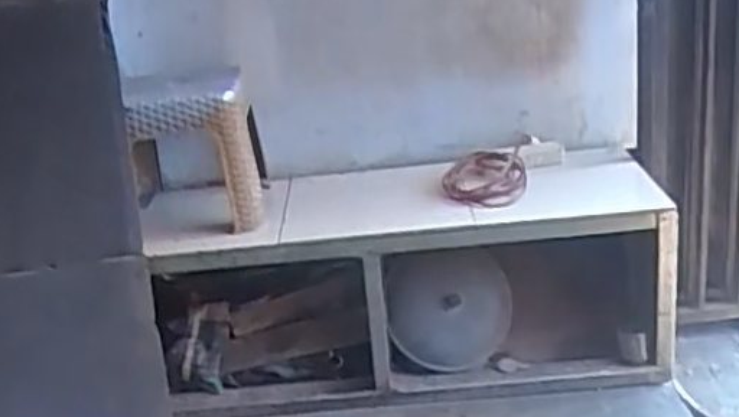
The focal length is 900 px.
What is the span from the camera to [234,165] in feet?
5.446

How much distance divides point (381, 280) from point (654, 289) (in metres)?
0.548

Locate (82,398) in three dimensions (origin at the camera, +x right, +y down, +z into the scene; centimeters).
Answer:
(-45.5, 30.3, 142.3)

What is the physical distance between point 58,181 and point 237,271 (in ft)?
1.374

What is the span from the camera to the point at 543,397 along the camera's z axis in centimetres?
182.6

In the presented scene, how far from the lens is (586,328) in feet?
6.144

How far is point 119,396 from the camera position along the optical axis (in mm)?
1445

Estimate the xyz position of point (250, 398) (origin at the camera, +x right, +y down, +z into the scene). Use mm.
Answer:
(-242, 387, 1824)

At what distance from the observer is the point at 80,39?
4.740ft

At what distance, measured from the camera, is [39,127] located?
1431 mm

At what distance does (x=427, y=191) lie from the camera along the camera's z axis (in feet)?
5.917

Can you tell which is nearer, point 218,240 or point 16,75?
point 16,75

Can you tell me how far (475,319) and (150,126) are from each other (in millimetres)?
754

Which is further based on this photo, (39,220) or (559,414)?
(559,414)

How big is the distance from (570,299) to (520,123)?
1.287 feet

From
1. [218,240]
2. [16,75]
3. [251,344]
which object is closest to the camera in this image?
[16,75]

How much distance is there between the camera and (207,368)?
1842 millimetres

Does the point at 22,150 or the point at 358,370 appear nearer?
the point at 22,150

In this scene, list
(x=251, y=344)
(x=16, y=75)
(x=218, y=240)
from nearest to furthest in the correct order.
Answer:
1. (x=16, y=75)
2. (x=218, y=240)
3. (x=251, y=344)

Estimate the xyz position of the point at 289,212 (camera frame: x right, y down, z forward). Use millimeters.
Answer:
(-171, 9, 1913)

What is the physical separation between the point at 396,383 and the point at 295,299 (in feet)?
0.870

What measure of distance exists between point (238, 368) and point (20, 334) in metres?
0.537

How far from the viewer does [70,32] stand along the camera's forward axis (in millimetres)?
1426
